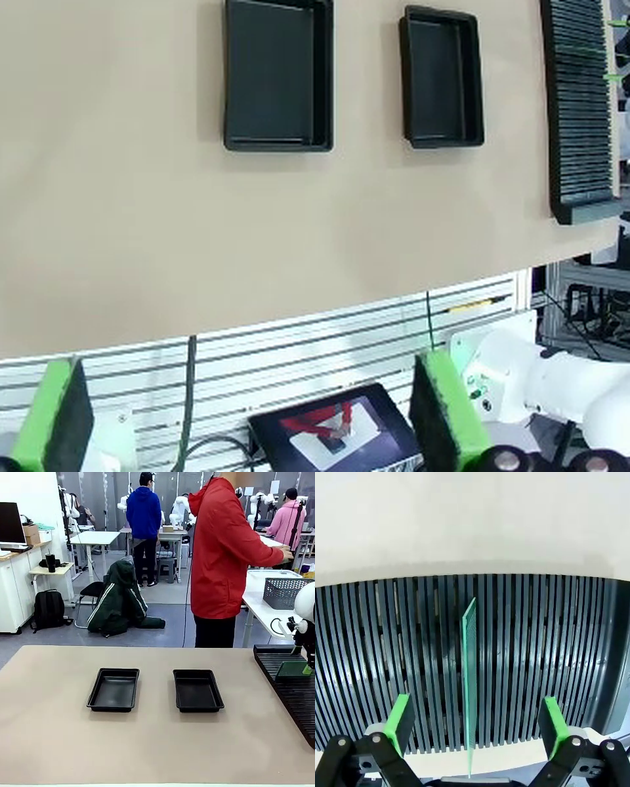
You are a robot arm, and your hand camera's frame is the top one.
depth reading for the ribbed rack at [576, 78]	980mm
3D distance between the ribbed rack at [576, 78] and the point at [626, 156]	1649mm
lens-to-point at [151, 317] distance	648mm
the point at [171, 99] camera distance	631mm
more remote of the point at [440, 300] and the point at [626, 156]	The point at [626, 156]
